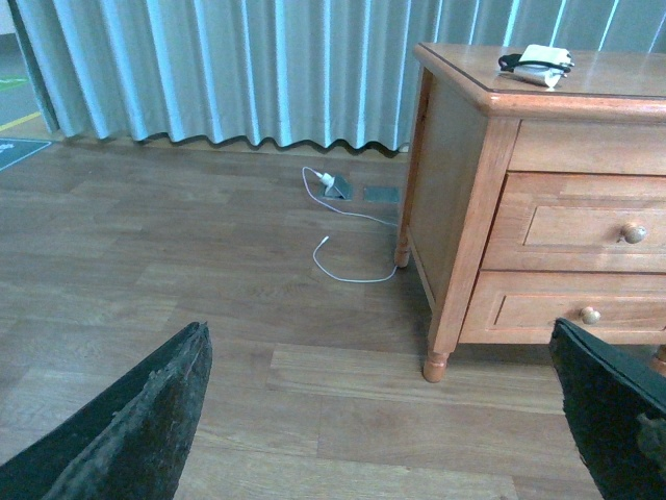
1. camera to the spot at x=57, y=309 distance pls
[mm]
about 886 millimetres
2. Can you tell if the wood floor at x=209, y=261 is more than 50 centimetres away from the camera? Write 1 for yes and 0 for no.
1
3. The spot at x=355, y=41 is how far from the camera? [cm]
about 142.2 centimetres
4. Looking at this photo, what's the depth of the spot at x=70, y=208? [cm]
about 123.9 centimetres
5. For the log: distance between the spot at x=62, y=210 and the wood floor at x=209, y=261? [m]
about 0.549 metres
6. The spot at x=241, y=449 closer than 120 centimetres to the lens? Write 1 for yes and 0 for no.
1
